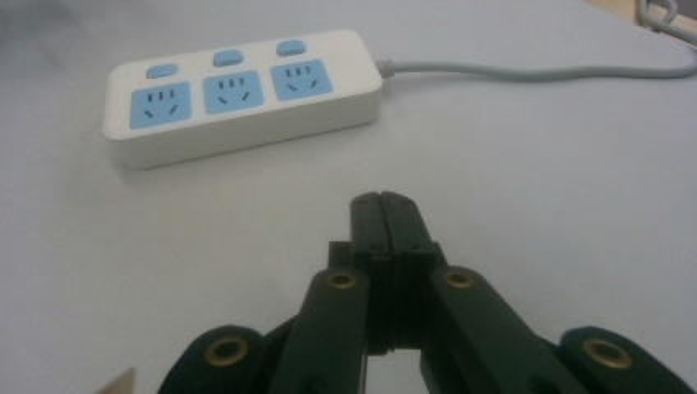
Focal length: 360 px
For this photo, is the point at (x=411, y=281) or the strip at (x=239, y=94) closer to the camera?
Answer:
Pretty sure it's the point at (x=411, y=281).
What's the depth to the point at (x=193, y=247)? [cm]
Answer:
19.2 centimeters.
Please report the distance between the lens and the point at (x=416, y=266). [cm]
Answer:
About 8.2 centimeters.
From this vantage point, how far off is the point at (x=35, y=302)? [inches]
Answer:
The depth is 6.9 inches.
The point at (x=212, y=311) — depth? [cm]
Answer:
About 17.4 centimeters from the camera.
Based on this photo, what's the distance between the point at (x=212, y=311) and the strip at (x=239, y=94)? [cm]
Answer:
It's about 12.5 centimeters.
